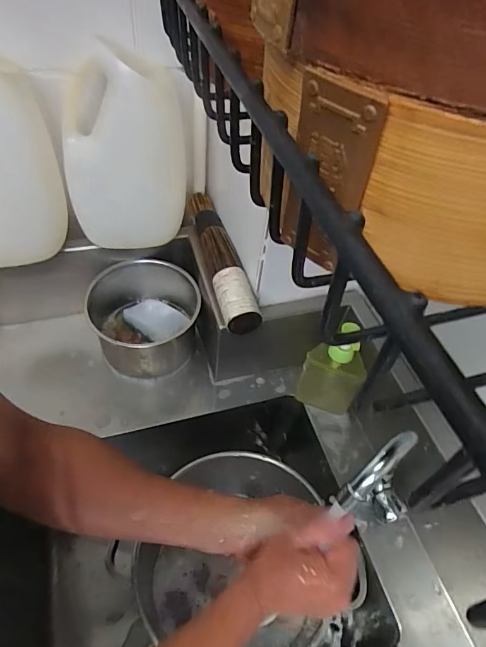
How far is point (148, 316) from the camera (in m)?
0.66
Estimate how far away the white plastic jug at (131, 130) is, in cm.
62.0
